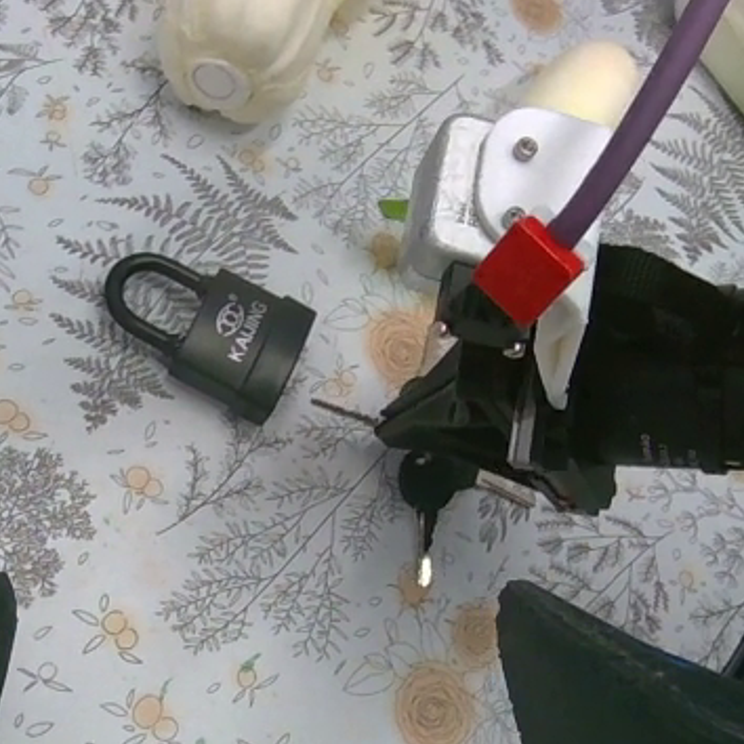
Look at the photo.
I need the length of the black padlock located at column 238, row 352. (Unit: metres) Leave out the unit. 0.088
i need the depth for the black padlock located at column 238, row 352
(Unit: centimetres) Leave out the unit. 34.6
